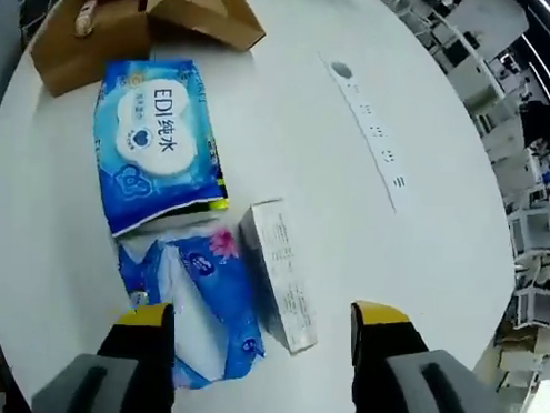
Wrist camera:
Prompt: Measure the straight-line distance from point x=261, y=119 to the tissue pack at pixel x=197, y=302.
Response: Close to 21.2 centimetres.

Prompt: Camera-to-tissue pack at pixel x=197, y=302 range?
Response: Maybe 14.3 centimetres.

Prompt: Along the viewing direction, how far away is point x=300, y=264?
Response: 16.9 centimetres from the camera.

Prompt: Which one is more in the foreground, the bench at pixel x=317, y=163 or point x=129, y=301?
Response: point x=129, y=301

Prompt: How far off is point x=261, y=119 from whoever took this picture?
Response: 26.5 centimetres, roughly.

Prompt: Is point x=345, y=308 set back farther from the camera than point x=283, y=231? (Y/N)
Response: Y.

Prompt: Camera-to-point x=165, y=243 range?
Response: Estimated at 15.3 centimetres.

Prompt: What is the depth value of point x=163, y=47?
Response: 25.3 centimetres or so.

